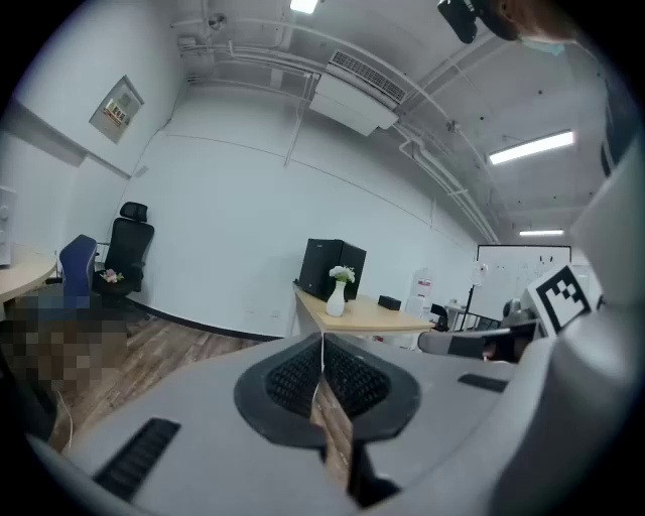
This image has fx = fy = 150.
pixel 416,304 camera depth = 2.2 m
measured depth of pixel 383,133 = 2.1 m
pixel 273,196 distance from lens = 1.6 m
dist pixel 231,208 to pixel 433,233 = 3.3 m
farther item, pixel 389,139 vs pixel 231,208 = pixel 389,139
